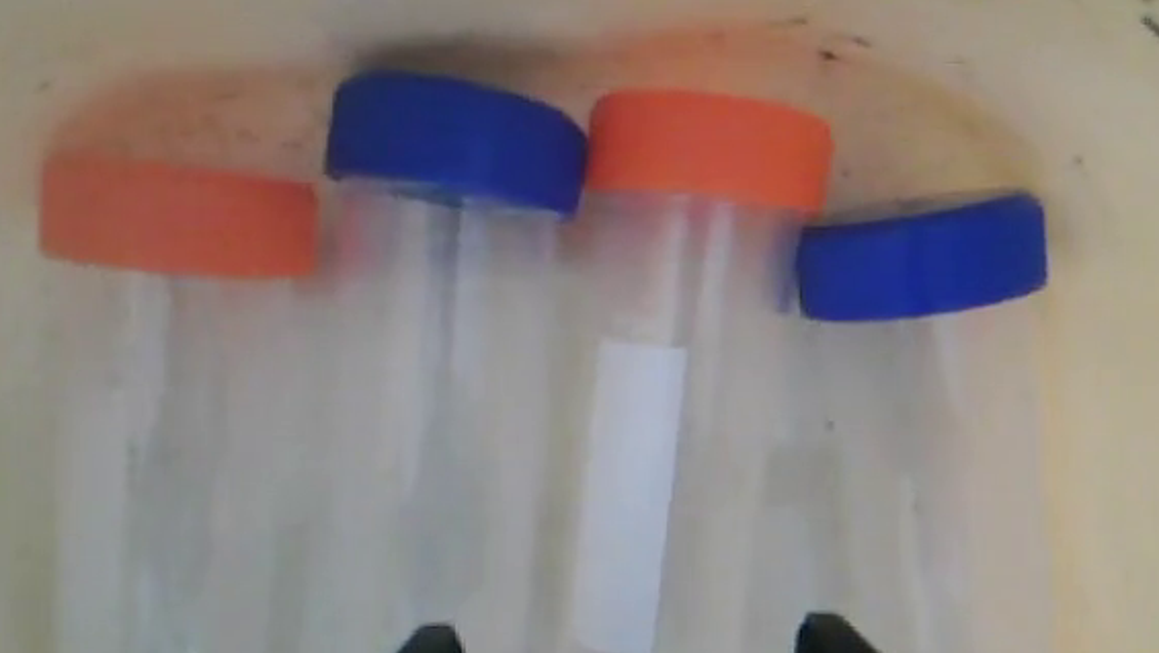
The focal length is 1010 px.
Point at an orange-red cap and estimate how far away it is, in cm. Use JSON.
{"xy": [115, 212], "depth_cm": 12.9}
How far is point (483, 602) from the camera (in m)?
0.165
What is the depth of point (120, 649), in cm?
16.0
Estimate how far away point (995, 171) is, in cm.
14.8
